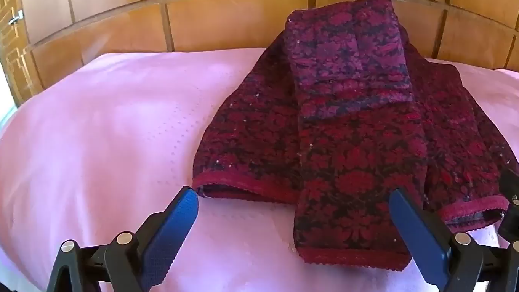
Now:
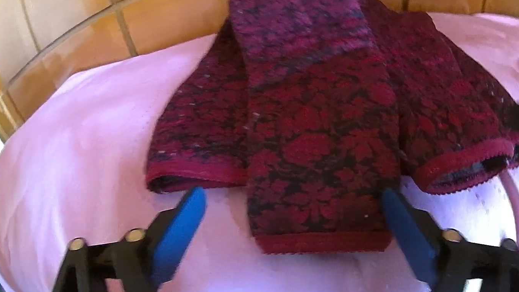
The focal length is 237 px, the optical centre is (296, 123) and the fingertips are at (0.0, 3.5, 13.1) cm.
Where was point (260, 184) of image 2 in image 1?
[313, 206]
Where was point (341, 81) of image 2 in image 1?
[386, 130]
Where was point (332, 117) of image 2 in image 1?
[377, 160]
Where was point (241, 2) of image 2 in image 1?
[298, 32]
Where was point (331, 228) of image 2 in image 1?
[366, 247]
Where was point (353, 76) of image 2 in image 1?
[396, 128]
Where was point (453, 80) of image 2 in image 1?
[471, 140]
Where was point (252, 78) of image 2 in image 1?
[304, 109]
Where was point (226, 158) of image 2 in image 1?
[277, 177]
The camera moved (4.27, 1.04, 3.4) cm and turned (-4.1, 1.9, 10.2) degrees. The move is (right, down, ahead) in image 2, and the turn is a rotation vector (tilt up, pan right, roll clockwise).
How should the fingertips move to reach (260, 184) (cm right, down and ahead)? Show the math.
In image 1: (313, 206)
Lens distortion: small
Corrected for the turn = (313, 206) rotated by (4.1, -1.9, -10.2) degrees = (317, 184)
Shift in x = 317 - 260 = 57 px
Pixels from centre = 317 - 296 = 21 px
Depth = (focal length * move right - pixels from centre * move ahead) / shift = (237 * 4.27 - 21 * 3.4) / 57 = (1011.99 - 71.4) / 57 = 940.59 / 57 = 16.5 cm
Right of the camera: about -2.6 cm
Down from the camera: about 4.4 cm
From the fingertips = (right, down, depth) - fingertips = (-2.6, 4.4, 16.5) - (0.0, 3.5, 13.1) = (-2.6, 0.9, 3.4) cm
If I closed now, would that point be between the fingertips? no
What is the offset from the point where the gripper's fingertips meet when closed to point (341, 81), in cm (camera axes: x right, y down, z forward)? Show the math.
In image 1: (386, 130)
Lens distortion: too large to triangulate
Estimated depth: about 18.8 cm
Right of the camera = (x - centre x) * depth / focal length = (341 - 296) * 18.8 / 237 = 3.6 cm
Down from the camera = (y - centre y) * depth / focal length = (81 - 123) * 18.8 / 237 = -3.3 cm
From the fingertips = (right, down, depth) - fingertips = (3.6, -3.3, 18.8) - (0.0, 3.5, 13.1) = (3.6, -6.8, 5.7) cm
If I closed now, would that point be between the fingertips? no
